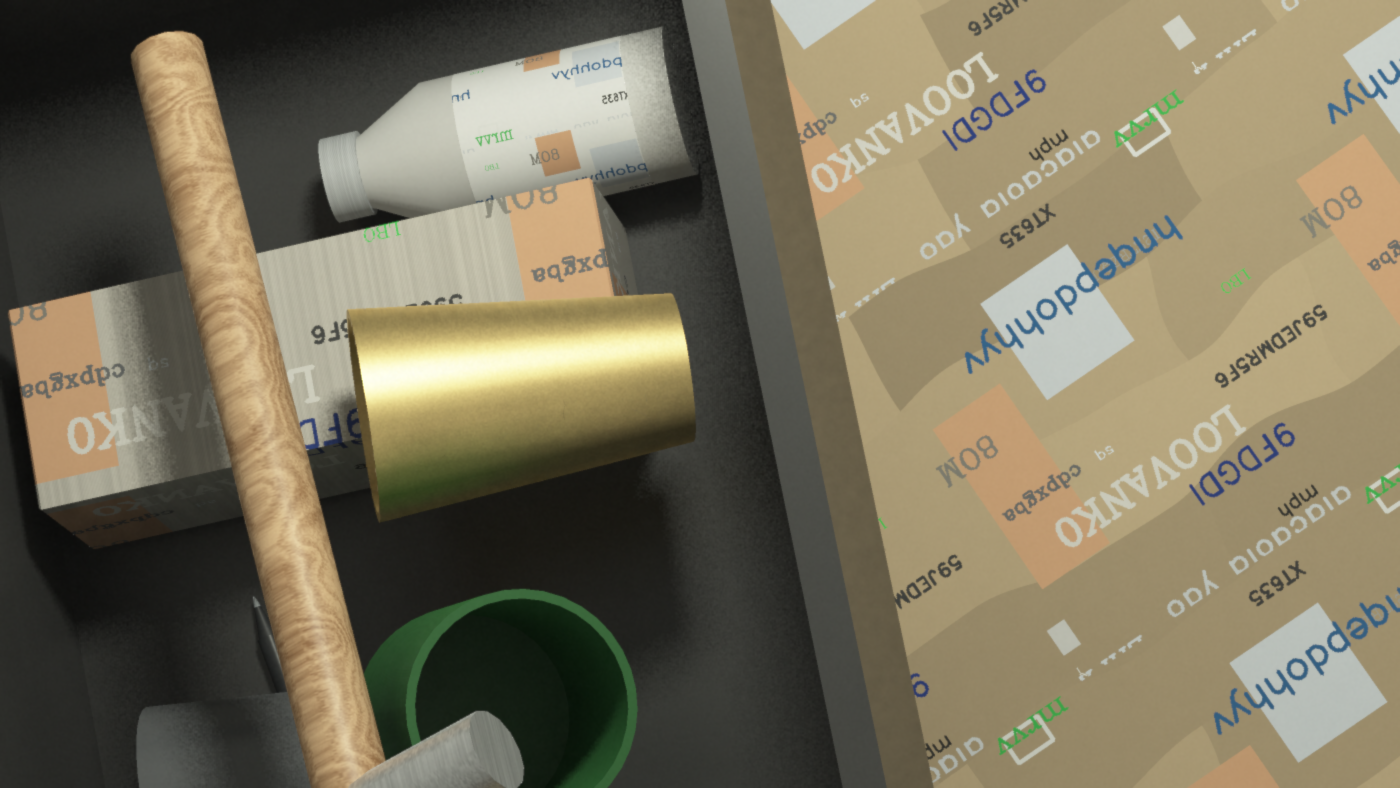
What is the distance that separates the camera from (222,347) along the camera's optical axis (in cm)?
182.4

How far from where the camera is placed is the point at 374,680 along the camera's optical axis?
1827mm

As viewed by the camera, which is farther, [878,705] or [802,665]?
[802,665]

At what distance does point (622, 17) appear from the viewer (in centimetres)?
198.6

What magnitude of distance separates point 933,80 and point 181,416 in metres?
0.291

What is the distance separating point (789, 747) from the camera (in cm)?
193.7

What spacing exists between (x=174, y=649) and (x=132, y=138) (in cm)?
18.5

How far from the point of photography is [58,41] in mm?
2015

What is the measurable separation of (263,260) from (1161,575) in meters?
0.328

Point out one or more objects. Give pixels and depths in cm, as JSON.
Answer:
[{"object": "cup", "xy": [513, 393], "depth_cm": 182.9}]

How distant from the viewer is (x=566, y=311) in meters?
1.846

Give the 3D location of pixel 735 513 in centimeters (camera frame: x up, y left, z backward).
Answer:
(-4.2, -1.2, -195.2)

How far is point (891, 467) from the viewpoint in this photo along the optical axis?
76.77 inches

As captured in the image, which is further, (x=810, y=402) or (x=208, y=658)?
(x=208, y=658)

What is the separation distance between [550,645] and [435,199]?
180 millimetres

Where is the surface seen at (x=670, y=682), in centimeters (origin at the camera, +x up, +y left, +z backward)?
(-10.0, 1.0, -194.6)

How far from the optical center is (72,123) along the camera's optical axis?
2010 mm
